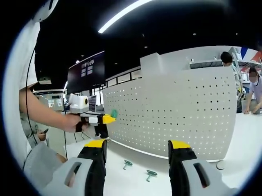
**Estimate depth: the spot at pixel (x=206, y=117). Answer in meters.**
0.218 meters, roughly.

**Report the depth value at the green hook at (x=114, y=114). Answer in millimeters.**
303 millimeters.

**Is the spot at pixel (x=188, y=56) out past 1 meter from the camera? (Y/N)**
Y

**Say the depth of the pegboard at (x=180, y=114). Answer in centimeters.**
Roughly 28.0 centimeters.

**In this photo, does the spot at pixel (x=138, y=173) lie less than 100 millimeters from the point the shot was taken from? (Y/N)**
N

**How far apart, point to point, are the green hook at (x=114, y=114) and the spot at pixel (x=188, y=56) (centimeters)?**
Approximately 287.7 centimeters.

